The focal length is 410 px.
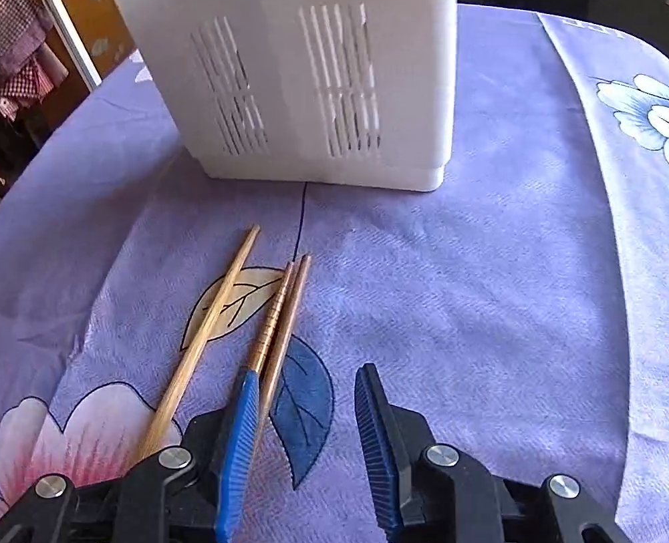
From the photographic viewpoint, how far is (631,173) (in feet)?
0.611

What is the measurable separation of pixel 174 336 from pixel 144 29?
0.135 meters

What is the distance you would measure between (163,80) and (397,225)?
128 millimetres

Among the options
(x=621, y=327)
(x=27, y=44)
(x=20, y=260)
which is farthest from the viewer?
(x=27, y=44)

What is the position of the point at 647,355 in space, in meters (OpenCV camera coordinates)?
(0.130, 0.033, 0.130)

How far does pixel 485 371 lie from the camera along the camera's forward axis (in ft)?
0.462

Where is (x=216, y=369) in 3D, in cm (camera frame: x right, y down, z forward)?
(-4.6, 3.9, 15.5)

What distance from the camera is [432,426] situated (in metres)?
0.132

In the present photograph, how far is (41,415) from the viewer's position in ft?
0.488

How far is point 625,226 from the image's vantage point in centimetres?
16.7

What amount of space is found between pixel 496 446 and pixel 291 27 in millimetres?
165

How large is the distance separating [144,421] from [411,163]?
15.9 centimetres

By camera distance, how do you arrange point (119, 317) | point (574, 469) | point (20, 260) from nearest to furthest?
point (574, 469)
point (119, 317)
point (20, 260)

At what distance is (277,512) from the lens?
121 mm

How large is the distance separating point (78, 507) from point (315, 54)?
15.8 centimetres

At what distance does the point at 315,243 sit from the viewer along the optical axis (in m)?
0.185

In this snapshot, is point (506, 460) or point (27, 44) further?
point (27, 44)

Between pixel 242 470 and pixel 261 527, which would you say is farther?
pixel 261 527

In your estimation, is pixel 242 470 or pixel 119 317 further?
pixel 119 317

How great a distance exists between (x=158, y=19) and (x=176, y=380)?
148 mm

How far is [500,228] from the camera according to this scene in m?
0.176

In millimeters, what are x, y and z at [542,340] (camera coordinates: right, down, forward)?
(80, 26, 143)

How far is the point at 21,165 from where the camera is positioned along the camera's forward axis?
5.700 feet
